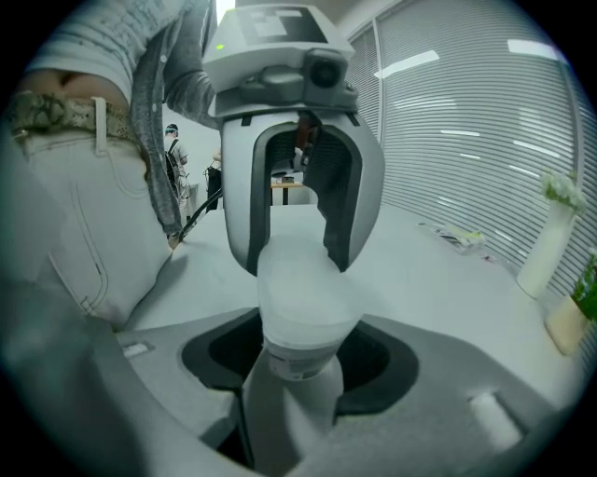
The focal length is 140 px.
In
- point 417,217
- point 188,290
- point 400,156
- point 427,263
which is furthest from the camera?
point 400,156

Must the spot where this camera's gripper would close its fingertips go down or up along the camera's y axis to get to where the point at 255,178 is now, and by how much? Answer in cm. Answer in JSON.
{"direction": "up", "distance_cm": 9.2}

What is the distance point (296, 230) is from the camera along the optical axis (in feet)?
1.167

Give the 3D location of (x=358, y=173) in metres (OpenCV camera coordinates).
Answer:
(0.043, -0.047, 0.093)

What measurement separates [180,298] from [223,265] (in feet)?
0.268

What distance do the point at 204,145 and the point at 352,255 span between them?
350.9cm

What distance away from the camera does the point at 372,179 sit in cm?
9.5

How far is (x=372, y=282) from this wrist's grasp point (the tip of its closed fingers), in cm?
13.6

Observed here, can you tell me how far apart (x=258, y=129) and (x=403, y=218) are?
2.215 ft

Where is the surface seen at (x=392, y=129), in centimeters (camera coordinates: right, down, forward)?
(63.7, -74.8, 73.1)

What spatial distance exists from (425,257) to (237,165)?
1.202ft

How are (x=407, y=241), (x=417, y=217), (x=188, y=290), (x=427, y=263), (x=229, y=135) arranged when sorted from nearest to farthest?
1. (x=229, y=135)
2. (x=188, y=290)
3. (x=427, y=263)
4. (x=407, y=241)
5. (x=417, y=217)

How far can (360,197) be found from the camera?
0.306 ft

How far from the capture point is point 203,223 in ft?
1.270

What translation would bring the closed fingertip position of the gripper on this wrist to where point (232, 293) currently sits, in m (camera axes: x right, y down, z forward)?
(-0.078, 0.017, 0.055)

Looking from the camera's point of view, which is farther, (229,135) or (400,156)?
(400,156)

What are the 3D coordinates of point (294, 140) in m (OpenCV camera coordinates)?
(-0.005, -0.078, 0.100)

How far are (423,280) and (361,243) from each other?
19.1cm

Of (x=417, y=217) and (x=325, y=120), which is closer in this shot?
(x=325, y=120)

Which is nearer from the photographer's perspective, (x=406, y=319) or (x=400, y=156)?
(x=406, y=319)

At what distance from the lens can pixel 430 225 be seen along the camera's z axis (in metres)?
0.410

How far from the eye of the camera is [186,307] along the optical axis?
129mm

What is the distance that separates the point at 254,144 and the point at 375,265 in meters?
0.239

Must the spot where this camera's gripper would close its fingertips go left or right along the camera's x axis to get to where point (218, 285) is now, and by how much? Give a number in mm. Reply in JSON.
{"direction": "left", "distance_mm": 103}

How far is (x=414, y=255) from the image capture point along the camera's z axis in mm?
254

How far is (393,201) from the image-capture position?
87.0 centimetres

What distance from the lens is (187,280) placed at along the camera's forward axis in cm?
16.9
